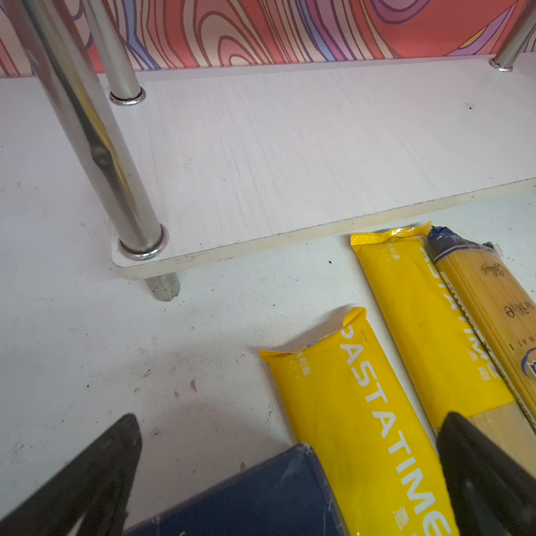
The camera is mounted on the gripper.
Robot, how far forward along the gripper's axis is the yellow PASTATIME bag seen at [456, 378] from your fingertips? -> 0.092 m.
The yellow PASTATIME bag seen at [456, 378] on the left side of the tool? -> No.
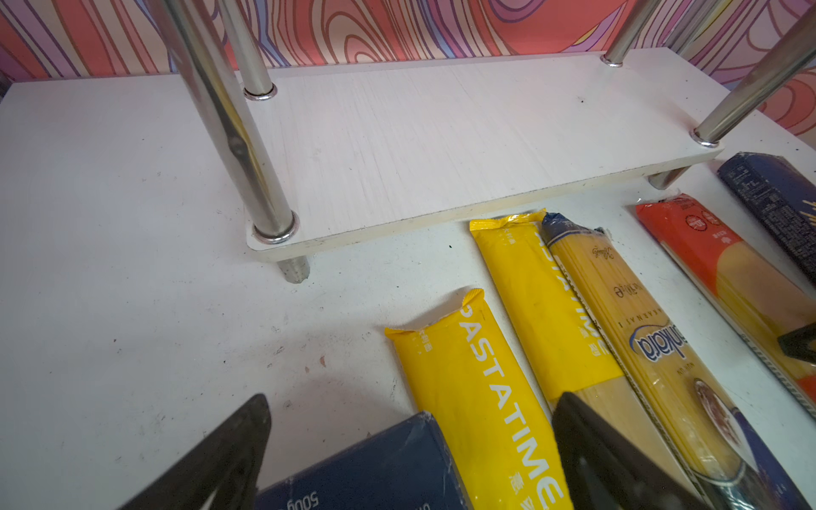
Robot, how far forward along the gripper's axis is the yellow PASTATIME bag seen at [570, 358] from your fingertips? -> 0.094 m.
The yellow PASTATIME bag seen at [570, 358] on the left side of the tool? -> No.
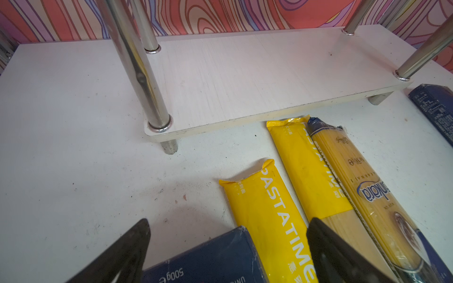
Robot, how far forward along the gripper's axis is the yellow PASTATIME bag seen at [324, 201] from your fingertips? -> 0.089 m.
The yellow PASTATIME bag seen at [324, 201] on the left side of the tool? -> No.
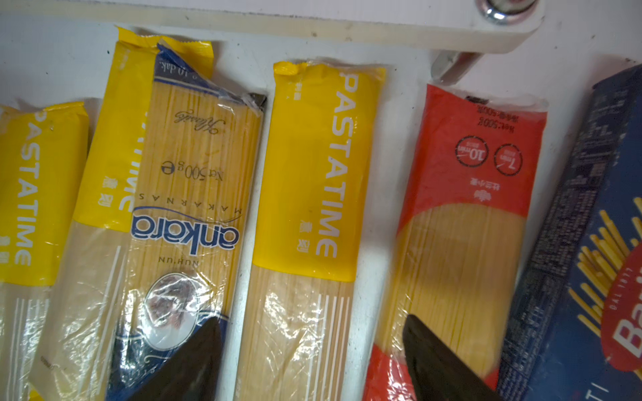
Robot, how far forward along the gripper's axis is the Barilla rigatoni box seen at [571, 355] from your fingertips? -> 0.020 m.
The Barilla rigatoni box seen at [571, 355] on the left side of the tool? -> No.
